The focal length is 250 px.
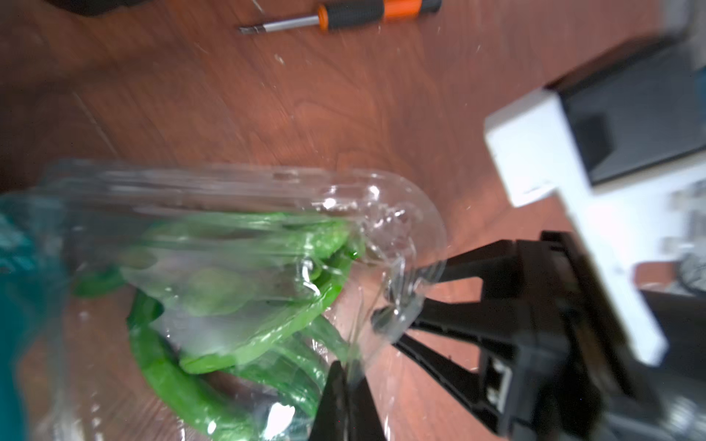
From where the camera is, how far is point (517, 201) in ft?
0.291

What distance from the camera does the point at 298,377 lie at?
156 mm

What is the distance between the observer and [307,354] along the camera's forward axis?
15.8 cm

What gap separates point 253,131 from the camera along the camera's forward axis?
0.496ft

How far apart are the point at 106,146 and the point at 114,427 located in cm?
14.8

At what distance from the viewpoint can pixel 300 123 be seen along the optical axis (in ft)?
0.527

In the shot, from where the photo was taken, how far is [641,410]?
0.253 feet

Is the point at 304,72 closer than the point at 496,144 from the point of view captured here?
No

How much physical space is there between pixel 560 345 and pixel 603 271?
0.030 metres

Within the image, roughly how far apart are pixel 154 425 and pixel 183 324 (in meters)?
0.070

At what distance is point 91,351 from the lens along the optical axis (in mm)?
133

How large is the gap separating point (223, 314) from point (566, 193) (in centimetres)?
16.0

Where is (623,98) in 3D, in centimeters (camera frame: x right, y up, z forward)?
(7.5, 3.2, 6.8)

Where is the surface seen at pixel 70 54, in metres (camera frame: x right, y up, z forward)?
(-0.135, 0.077, 0.119)

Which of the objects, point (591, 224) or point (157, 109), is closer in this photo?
point (591, 224)

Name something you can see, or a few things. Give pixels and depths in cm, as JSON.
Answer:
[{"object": "orange-and-black screwdriver", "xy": [343, 15], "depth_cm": 15.5}]

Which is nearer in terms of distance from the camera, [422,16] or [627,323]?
[627,323]

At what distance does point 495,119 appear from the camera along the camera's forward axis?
0.278 ft
